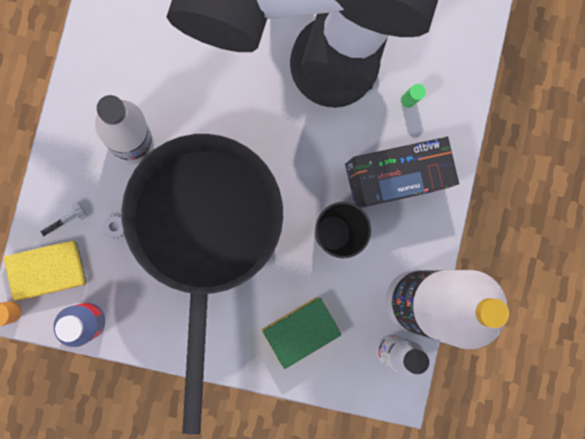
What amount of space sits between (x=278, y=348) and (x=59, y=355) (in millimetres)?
946

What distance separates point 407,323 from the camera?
3.290ft

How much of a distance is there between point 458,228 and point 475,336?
0.991 ft

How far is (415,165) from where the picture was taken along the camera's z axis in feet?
3.415

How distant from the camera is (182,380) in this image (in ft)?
6.044

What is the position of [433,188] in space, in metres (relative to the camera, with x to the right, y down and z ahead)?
(0.189, -0.041, 1.042)

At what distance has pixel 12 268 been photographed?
102.5cm

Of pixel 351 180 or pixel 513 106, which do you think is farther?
pixel 513 106

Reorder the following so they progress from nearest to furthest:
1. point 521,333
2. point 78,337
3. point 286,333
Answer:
point 78,337 → point 286,333 → point 521,333

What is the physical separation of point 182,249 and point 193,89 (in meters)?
0.224

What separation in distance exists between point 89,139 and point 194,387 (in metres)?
0.377

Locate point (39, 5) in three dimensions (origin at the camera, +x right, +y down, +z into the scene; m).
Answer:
(-0.604, -0.510, 1.864)

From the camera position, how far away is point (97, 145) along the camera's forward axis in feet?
3.514

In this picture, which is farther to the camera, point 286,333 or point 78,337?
point 286,333

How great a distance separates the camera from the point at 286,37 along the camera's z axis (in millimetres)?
1108

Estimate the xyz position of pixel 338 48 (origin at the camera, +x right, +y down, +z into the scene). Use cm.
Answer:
(5.5, -20.3, 92.9)

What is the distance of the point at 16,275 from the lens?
1.025 meters

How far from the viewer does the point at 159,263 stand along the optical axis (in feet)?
3.495

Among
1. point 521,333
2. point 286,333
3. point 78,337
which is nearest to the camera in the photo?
point 78,337

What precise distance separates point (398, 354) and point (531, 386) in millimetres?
1076

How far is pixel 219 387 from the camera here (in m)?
1.850

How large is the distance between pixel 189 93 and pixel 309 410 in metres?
1.020

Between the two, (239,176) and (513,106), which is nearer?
(239,176)
